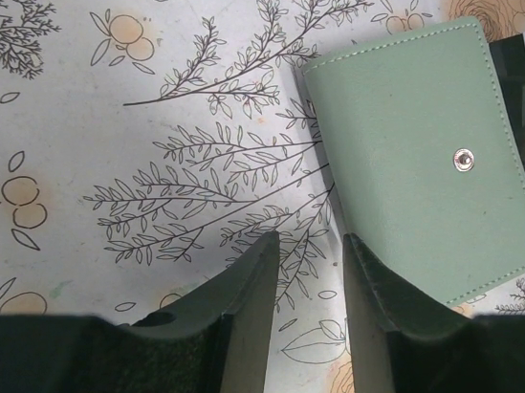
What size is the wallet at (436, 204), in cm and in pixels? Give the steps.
Physical span ≈ 10.2 cm
Opposite edges: (387, 38), (465, 299)
Apparent span = √((465 − 387)² + (299 − 38)²) = 272 px
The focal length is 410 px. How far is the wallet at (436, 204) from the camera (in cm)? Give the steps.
Distance = focal length × physical span / apparent span = 410 × 10.2 / 272 = 15.4 cm
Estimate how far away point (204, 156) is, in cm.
14.4
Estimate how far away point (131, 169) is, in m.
0.136
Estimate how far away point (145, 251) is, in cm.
13.7
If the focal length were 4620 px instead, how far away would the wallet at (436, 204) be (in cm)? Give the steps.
Distance = focal length × physical span / apparent span = 4620 × 10.2 / 272 = 173.2 cm
